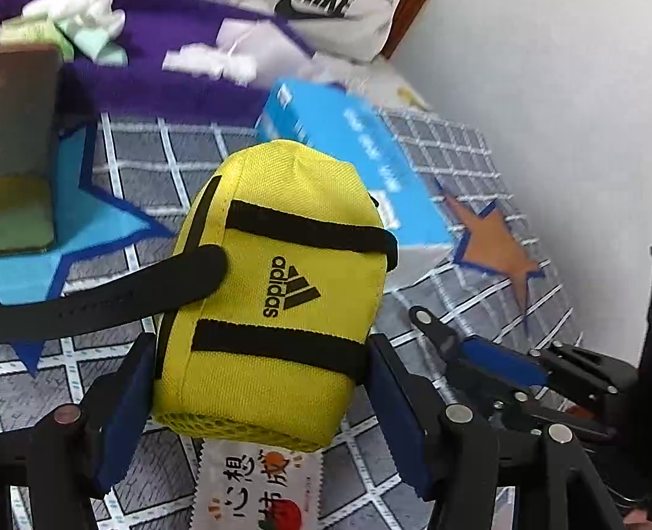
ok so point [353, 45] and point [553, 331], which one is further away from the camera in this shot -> Point [353, 45]
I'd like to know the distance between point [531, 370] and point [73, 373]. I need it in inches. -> 9.7 inches
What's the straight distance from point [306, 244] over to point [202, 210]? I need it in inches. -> 1.5 inches
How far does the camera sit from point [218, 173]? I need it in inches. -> 5.1 inches
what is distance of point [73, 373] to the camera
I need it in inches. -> 5.2 inches
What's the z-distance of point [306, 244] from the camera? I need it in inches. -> 4.9 inches
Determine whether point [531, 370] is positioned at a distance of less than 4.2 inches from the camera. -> Nope
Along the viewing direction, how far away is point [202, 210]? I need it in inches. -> 4.8 inches
